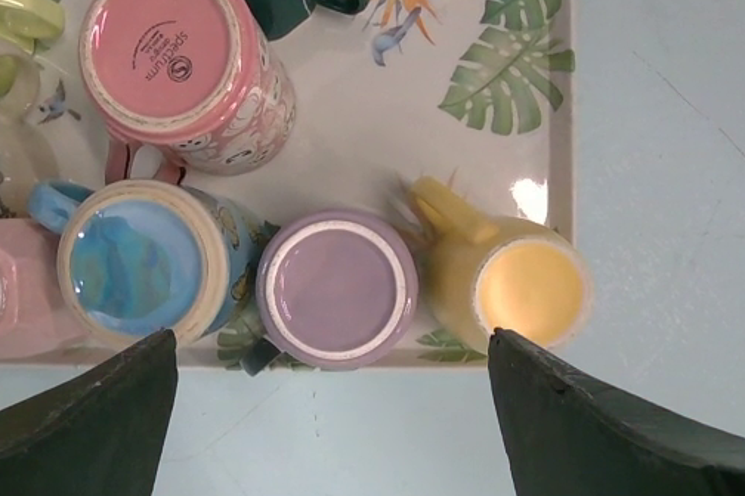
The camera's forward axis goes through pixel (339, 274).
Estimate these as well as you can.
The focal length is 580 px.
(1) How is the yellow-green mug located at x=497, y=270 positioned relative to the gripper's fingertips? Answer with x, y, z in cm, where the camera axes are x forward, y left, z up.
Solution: 12.0, -7.6, 1.9
